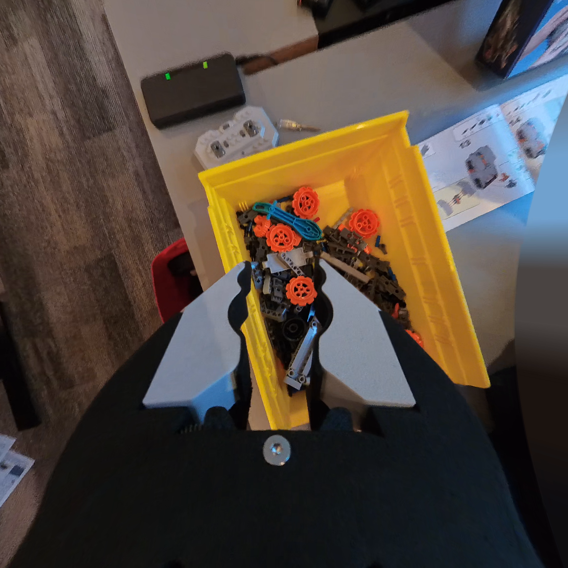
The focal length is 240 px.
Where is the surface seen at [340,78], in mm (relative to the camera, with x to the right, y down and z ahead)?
(78, -285, 331)

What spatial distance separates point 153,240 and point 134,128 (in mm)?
495

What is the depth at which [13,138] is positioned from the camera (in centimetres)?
105.1

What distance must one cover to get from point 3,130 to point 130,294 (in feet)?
2.99

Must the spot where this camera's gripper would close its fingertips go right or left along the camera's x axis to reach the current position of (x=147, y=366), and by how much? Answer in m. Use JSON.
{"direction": "left", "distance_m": 0.041}

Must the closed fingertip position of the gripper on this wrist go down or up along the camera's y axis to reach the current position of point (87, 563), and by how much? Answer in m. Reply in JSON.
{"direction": "down", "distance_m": 0.058}

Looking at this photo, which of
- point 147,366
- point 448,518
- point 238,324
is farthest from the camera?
point 238,324

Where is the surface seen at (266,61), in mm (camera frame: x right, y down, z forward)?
(-25, -310, 332)

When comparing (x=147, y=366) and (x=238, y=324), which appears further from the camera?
(x=238, y=324)

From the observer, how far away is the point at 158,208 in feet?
3.44

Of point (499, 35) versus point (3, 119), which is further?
point (3, 119)

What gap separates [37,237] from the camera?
105.3 centimetres

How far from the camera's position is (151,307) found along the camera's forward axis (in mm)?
1048

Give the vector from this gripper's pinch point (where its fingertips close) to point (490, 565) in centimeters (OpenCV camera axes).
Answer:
(3.2, 5.8, -11.6)

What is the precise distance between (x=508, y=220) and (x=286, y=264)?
12.38 inches

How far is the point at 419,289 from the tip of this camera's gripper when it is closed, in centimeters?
20.6

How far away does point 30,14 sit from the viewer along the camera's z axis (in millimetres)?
1046

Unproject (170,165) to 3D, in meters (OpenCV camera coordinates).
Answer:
(-0.159, -0.166, 0.333)

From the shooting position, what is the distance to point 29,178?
3.452 feet

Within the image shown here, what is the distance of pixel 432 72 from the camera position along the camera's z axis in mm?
329

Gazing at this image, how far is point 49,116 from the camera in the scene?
1.05 meters

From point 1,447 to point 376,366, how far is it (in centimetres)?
130.3

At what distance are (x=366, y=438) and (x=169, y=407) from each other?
4.9cm

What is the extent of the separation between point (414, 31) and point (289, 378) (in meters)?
0.49

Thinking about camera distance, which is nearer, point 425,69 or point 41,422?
point 425,69

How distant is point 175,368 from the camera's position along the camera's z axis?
7.2 centimetres

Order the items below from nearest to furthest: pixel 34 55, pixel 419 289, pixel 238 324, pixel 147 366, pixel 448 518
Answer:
pixel 448 518 < pixel 147 366 < pixel 238 324 < pixel 419 289 < pixel 34 55
